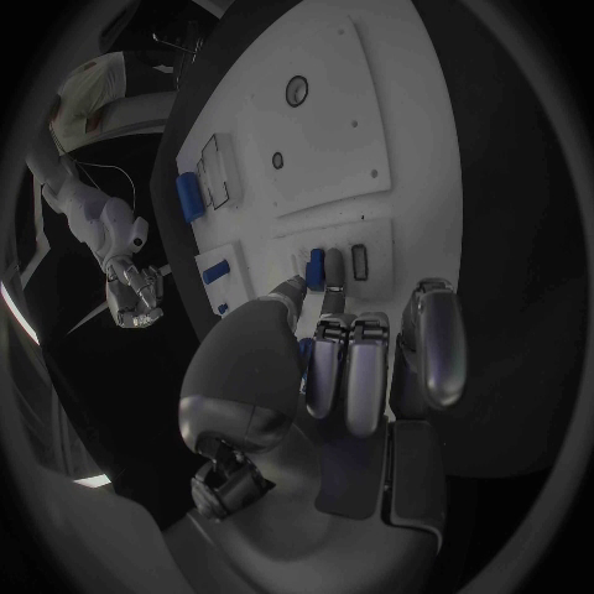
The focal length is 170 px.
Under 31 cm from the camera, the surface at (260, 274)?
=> Yep.
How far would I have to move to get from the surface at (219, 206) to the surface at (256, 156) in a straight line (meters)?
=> ~0.065 m.
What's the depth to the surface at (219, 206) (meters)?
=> ~0.174 m.
